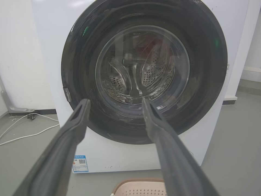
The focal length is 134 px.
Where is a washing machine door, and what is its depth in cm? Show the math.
Position in the image: (206, 65)
Endpoints: (61, 72), (226, 72)
Span in pixels = 226 − 61 = 165 px
Real span ≈ 48.7 cm
Distance from the camera = focal length × real span ÷ span in pixels = 134 × 48.7 ÷ 165 = 39.6 cm
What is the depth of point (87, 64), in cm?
40.6
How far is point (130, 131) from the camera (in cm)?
48.9
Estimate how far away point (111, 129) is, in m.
0.481
